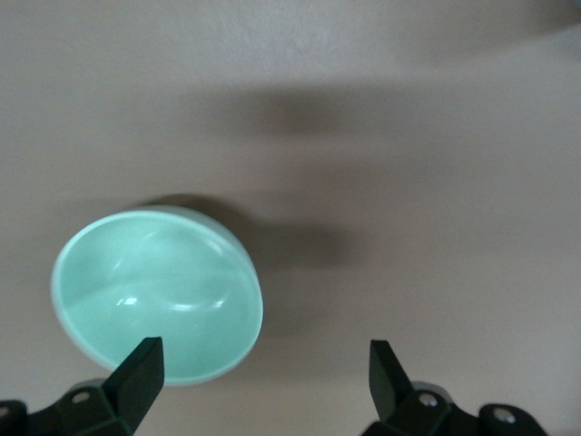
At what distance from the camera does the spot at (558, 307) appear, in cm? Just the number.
29.3

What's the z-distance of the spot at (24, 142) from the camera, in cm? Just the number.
23.5

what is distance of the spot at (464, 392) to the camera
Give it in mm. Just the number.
331

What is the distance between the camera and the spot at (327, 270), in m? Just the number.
0.277

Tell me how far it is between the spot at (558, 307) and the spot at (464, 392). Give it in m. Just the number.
0.116

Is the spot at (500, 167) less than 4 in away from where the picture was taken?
No.

